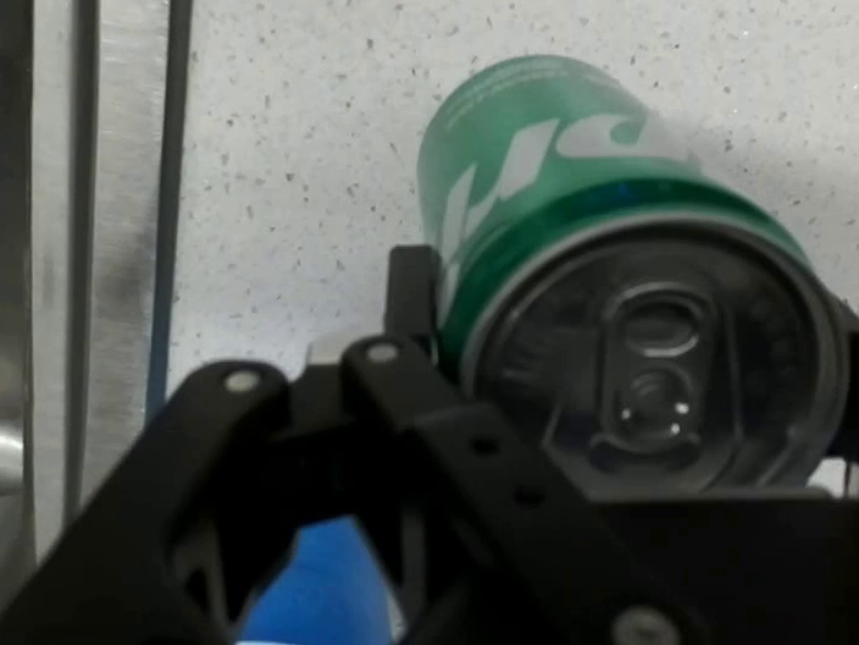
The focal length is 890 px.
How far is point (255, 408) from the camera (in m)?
0.111
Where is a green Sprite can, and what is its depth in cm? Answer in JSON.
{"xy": [639, 317], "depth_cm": 12.4}
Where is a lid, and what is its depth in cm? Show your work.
Pixel: (661, 362)
Edge pixels: (475, 374), (846, 340)
Size in the image = √((846 - 475)² + (374 - 340)²) = 373 px
Physical size ≈ 5.3 cm
Distance = focal length × physical size / size in the image = 890 × 5.3 / 373 = 12.6 cm
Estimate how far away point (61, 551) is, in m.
0.088
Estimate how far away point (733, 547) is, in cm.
9.1
